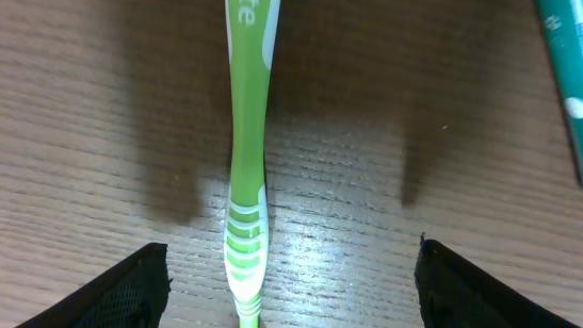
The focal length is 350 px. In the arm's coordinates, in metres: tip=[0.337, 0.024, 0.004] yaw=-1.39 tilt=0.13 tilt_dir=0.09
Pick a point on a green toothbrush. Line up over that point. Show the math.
Green toothbrush: pixel (250, 236)
Going straight down, the gripper lands at: (281, 225)
Gap right in the image ≈ -0.010 m
Gap up in the image ≈ 0.001 m
Image right, in the arm's axes = (cos(yaw), sin(yaw)) = (cos(-1.39), sin(-1.39)) = (0.180, -0.984)
Image up, in the arm's axes = (-sin(yaw), cos(yaw)) = (0.984, 0.180)
Move = gap right · image right + gap up · image up = -0.010 · (0.180, -0.984) + 0.001 · (0.984, 0.180) = (-0.001, 0.010) m
Goal = tip + move = (0.337, 0.024) + (-0.001, 0.010) = (0.336, 0.034) m
Distance to move = √((-0.001)² + 0.010²) = 0.010 m
Already lined up (within 0.02 m)? 0.010 < 0.02, so yes
